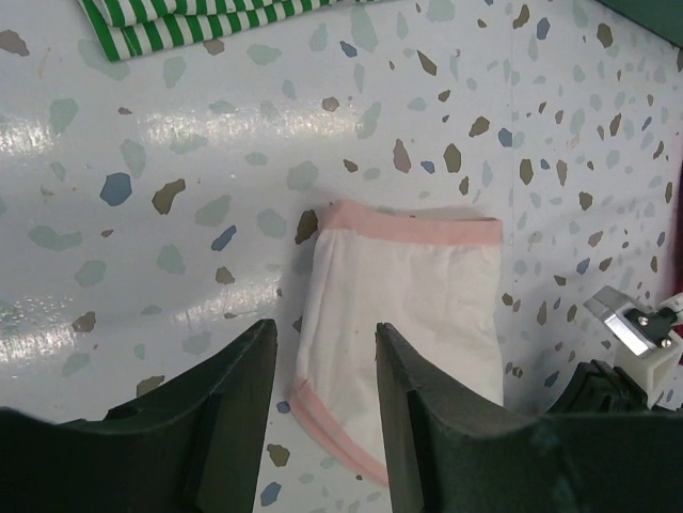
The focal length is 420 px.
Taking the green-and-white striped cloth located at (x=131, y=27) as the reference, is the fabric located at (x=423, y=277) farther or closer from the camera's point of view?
farther
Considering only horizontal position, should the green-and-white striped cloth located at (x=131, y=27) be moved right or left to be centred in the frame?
right
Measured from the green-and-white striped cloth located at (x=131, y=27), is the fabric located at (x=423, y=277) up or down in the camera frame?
down
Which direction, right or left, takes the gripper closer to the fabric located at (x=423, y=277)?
right
